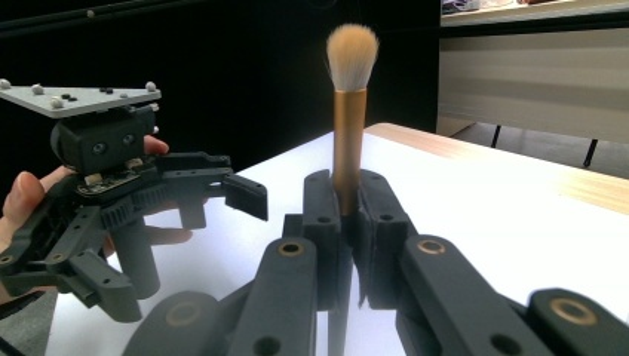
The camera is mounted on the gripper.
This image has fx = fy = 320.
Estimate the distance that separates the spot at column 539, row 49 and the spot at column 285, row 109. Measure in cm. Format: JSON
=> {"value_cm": 105.1}
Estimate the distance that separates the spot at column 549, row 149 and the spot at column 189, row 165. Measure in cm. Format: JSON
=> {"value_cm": 194.5}
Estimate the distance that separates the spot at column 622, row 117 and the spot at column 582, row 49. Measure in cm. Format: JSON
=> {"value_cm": 28.0}
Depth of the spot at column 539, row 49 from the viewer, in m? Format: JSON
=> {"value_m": 1.255}
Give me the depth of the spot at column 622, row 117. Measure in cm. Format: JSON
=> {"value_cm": 113.6}
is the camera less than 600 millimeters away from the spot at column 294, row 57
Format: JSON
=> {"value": false}
